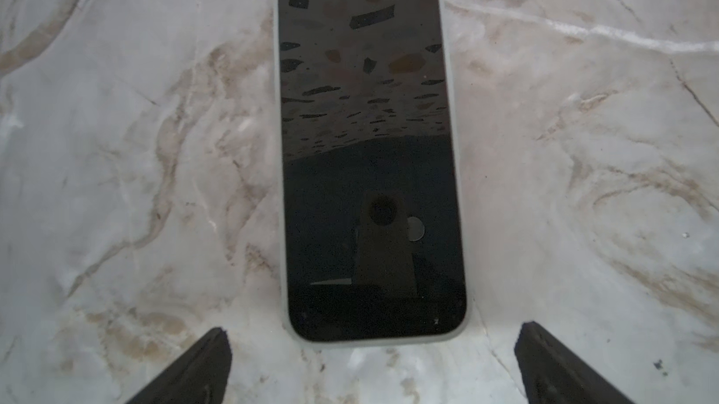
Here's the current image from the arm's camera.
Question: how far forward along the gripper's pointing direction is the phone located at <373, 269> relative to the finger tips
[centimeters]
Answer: Looks like 2.7 centimeters.

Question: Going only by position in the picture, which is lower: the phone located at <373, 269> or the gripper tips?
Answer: The gripper tips are lower in the picture.

